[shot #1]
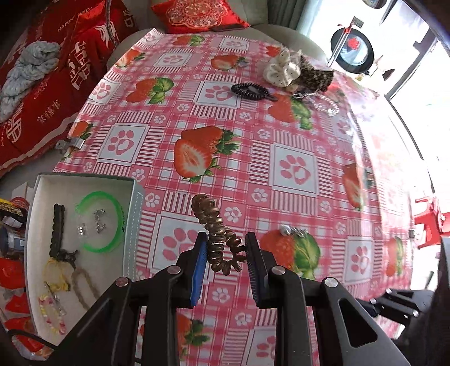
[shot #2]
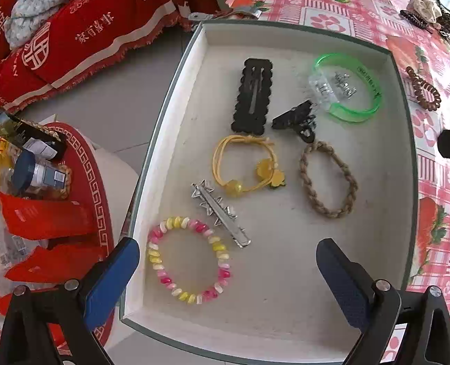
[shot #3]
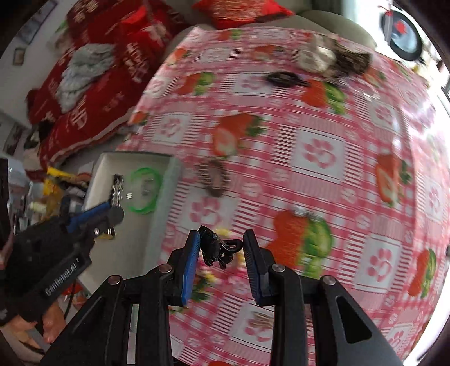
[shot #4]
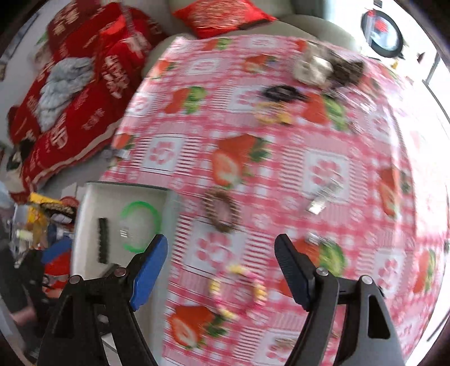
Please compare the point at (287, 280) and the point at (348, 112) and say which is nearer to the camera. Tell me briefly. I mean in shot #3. Closer: the point at (287, 280)
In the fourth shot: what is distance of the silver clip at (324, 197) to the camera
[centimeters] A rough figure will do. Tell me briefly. Roughly 19 cm from the viewpoint.
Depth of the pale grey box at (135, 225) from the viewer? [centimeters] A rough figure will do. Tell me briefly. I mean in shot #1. Somewhere near 17 cm.
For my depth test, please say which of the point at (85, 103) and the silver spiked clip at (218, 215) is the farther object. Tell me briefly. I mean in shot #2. Probably the point at (85, 103).
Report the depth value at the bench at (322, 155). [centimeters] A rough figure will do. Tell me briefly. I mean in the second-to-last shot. Close to 20 cm.
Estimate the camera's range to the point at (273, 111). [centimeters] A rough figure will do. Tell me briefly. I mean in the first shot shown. Maybe 26 cm.
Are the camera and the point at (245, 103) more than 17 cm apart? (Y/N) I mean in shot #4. Y.
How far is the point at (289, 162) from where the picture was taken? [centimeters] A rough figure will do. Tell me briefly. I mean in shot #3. 21 cm, roughly.
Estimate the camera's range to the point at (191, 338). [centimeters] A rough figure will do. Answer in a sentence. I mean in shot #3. Its depth is about 19 cm.
